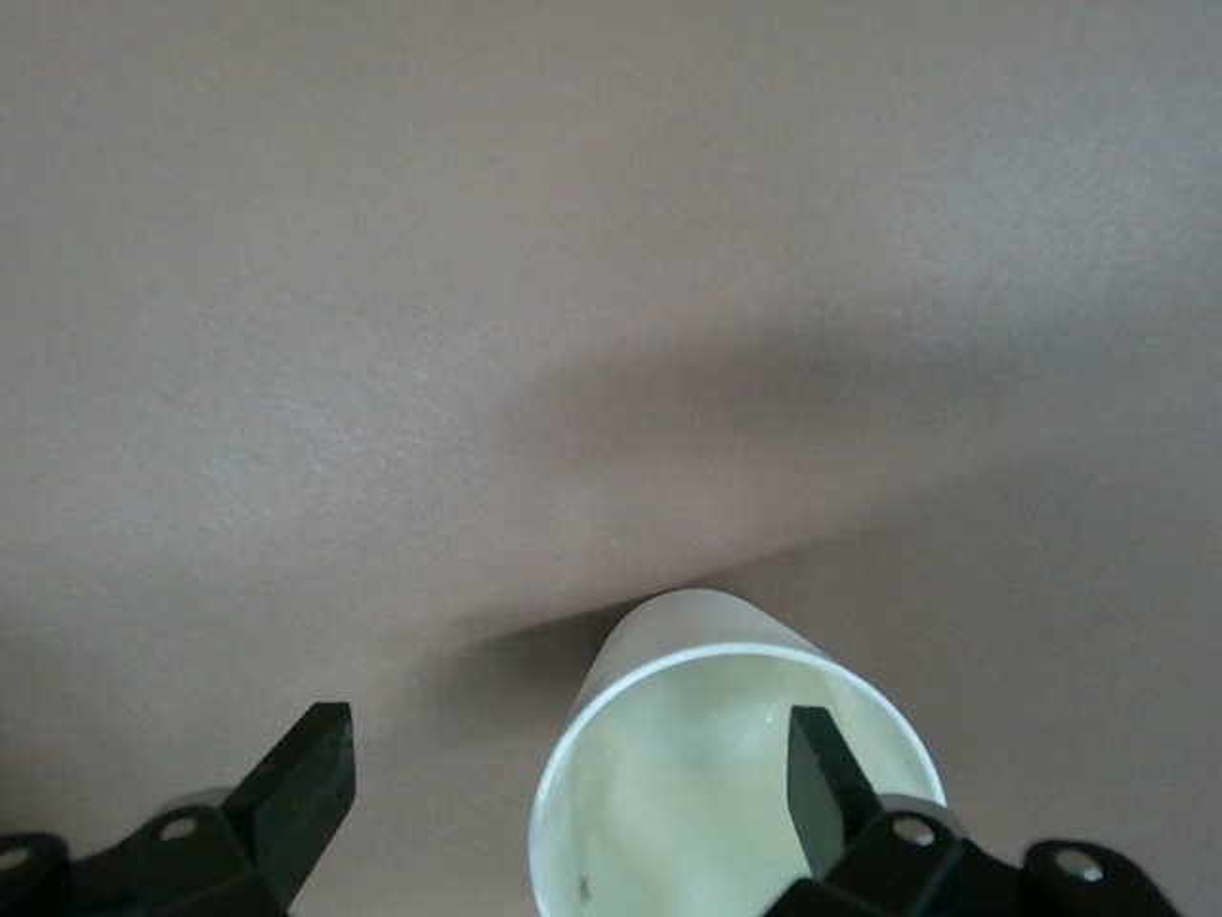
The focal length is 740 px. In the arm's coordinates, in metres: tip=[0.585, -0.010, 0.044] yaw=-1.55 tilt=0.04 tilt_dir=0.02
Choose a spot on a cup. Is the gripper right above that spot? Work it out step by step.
Cup: at (659, 816)
Spot straight below the gripper: (570, 746)
Offset right in the picture ≈ 0.020 m
Offset up in the picture ≈ -0.030 m
Picture right, in the arm's axes = (cos(yaw), sin(yaw)) = (cos(-1.55), sin(-1.55)) = (0.021, -1.000)
Picture up, in the arm's axes = (-sin(yaw), cos(yaw)) = (1.000, 0.021)
Move = offset right × picture right + offset up × picture up = 0.020 × (0.021, -1.000) + (-0.030) × (1.000, 0.021) = (-0.030, -0.021) m
Target = tip + move = (0.585, -0.010) + (-0.030, -0.021) = (0.555, -0.031) m
Length of the move = √((-0.030)² + (-0.021)²) = 0.037 m
Lined up (within 0.02 m)? 0.037 ≥ 0.02, so no
